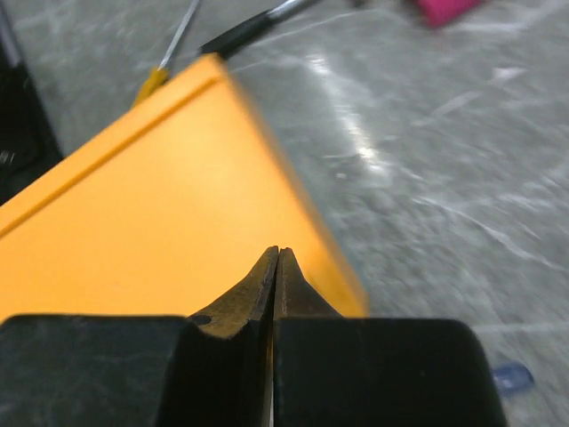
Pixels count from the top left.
pixel [384, 246] distance from viewpoint - 30.8 cm
depth to pixel [298, 61] - 33.2 cm
nearer to lens (pixel [546, 44] / pixel [230, 253]) - pixel [230, 253]
range to pixel [552, 180] - 28.3 cm
pixel [526, 84] distance from lens - 29.0 cm
range to pixel [16, 41] - 40.5 cm
